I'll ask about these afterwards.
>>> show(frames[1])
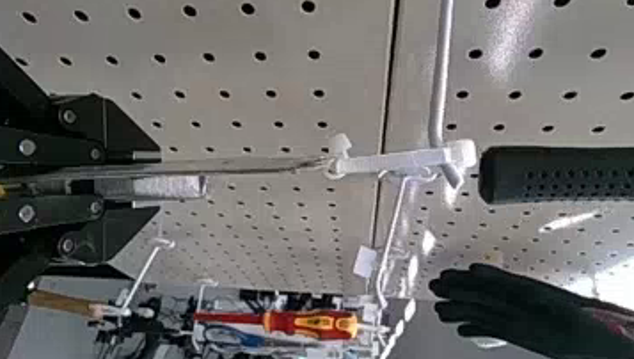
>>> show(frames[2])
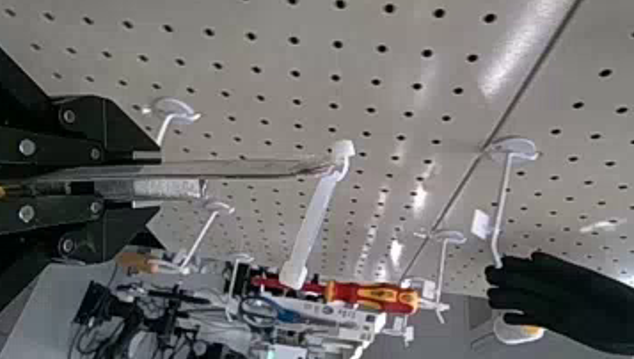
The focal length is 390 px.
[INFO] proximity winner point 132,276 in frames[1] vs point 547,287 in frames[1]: Point 547,287 in frames[1].
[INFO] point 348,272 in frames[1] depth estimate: 520 mm.
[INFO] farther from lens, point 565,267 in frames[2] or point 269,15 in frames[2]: Point 565,267 in frames[2].
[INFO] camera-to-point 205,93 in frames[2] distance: 308 mm.
